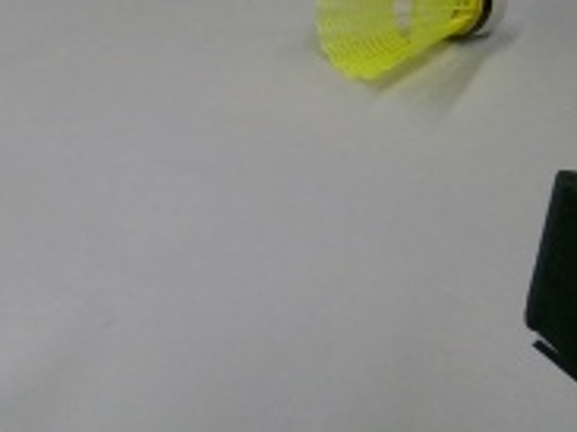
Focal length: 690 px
(1) Where along the depth axis is the surface at <572, 190>, counting from the camera, in meters?
Solution: ~0.09 meters
(2) Please tell me the depth of the surface at <231, 96> as seen from the camera. Give it in meters.
Solution: ~0.30 meters
(3) Checking: how far is the surface at <99, 234> from my camera right now, in meters?
Solution: ~0.23 meters
(4) Kindly provide the distance between the surface at <313, 294> and the surface at <231, 96>. Give it in meters.
Solution: ~0.12 meters
(5) What's the distance from my viewpoint to the surface at <36, 20>, in meters?
Solution: ~0.37 meters
(6) Which is closer: the surface at <518, 294>, the surface at <124, 105>?
Solution: the surface at <518, 294>
(7) What's the range from the camera to the surface at <313, 294>, in meters?
Solution: ~0.21 meters
